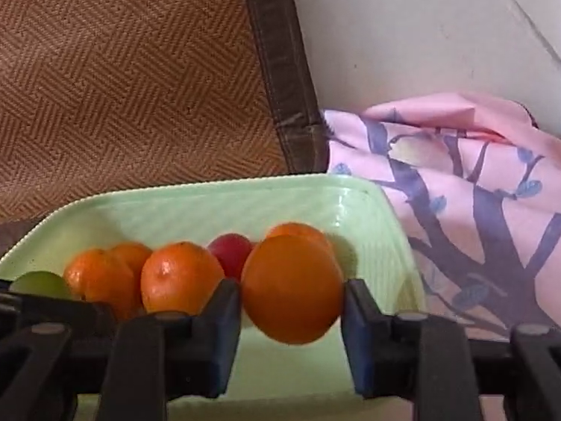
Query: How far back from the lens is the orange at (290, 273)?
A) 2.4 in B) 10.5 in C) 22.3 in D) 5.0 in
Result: D) 5.0 in
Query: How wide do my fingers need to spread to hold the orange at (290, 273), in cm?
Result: 2.4 cm.
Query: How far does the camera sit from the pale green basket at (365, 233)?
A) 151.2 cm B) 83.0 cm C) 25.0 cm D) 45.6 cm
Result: C) 25.0 cm
